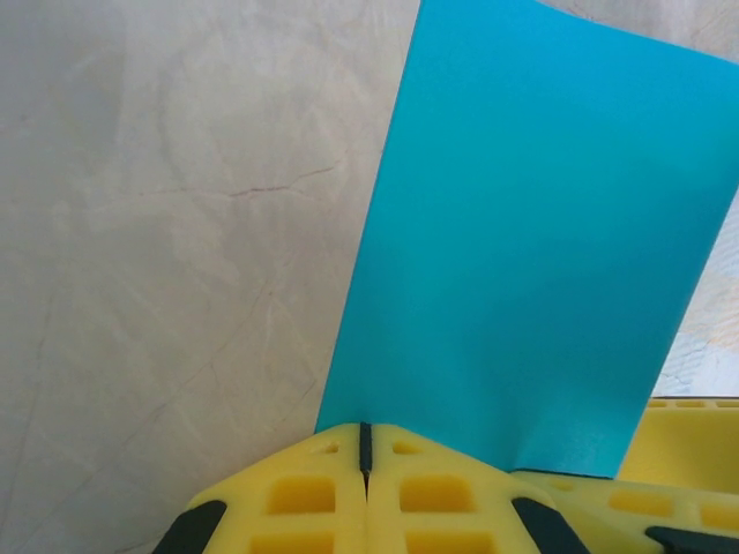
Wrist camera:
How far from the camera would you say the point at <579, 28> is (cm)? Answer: approx. 8.4 cm
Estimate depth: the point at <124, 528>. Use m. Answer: approx. 0.067 m
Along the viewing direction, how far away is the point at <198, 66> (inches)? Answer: approx. 2.2 in
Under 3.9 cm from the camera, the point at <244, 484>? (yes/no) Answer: no
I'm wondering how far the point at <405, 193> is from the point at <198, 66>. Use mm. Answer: approx. 39 mm
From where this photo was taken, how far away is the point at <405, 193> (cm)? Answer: approx. 8.0 cm
